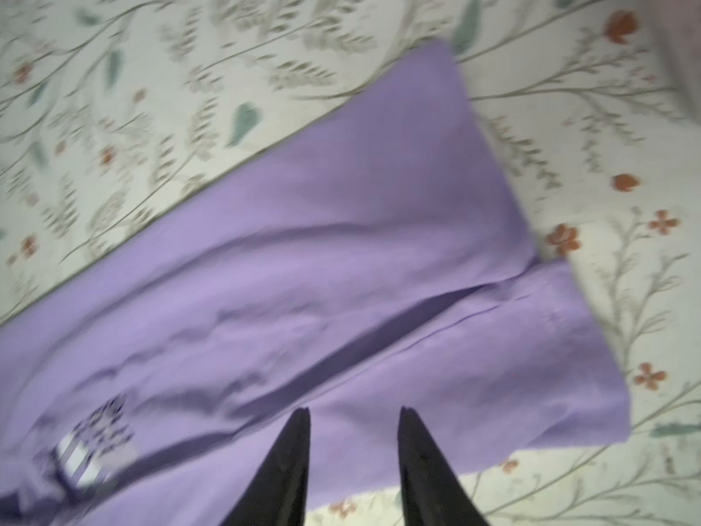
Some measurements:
### What depth would a depth sensor at the camera report for point (355,88)?
(a) 85 cm
(b) 39 cm
(c) 18 cm
(c) 18 cm

### depth of point (501,113)
(a) 23 cm
(b) 16 cm
(b) 16 cm

### In terms of distance from the camera, does point (483,97) exceed point (442,496)?
(a) No
(b) Yes
(b) Yes

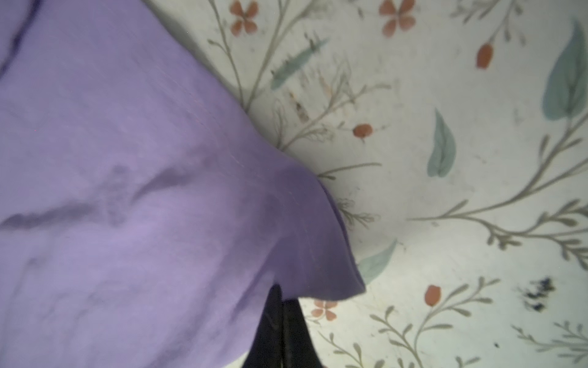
### What depth would a depth sensor at the camera report for point (457,355)?
(a) 5 cm
(b) 11 cm
(b) 11 cm

### depth of point (215,246)
(a) 19 cm
(b) 11 cm
(b) 11 cm

### In terms of distance from the camera, does point (437,231) exceed point (47,243)?
(a) No
(b) Yes
(a) No

